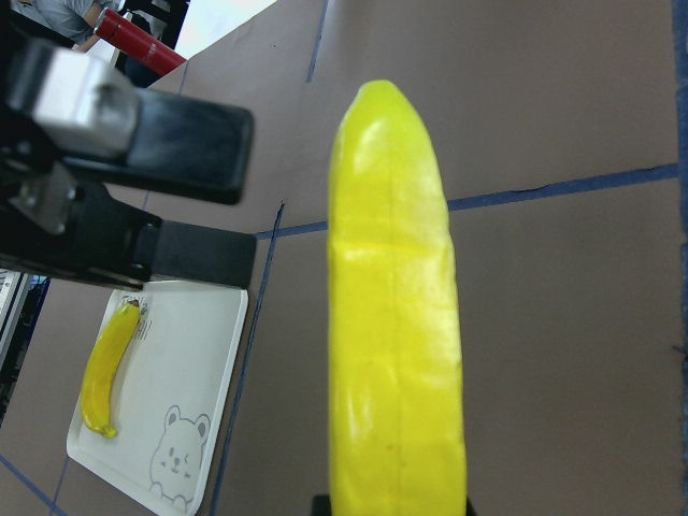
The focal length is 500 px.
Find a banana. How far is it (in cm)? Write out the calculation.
Location: (120, 328)
Edges: (94, 432), (119, 307)
Apparent span = sqrt((119 - 94)**2 + (432 - 307)**2) = 127 px
Actual span ~ 17.4 cm
Depth = focal length * actual span / apparent span = 500 * 17.4 / 127 = 68.5 cm
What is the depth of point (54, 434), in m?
0.83
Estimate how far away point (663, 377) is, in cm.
27.4
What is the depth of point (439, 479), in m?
0.10
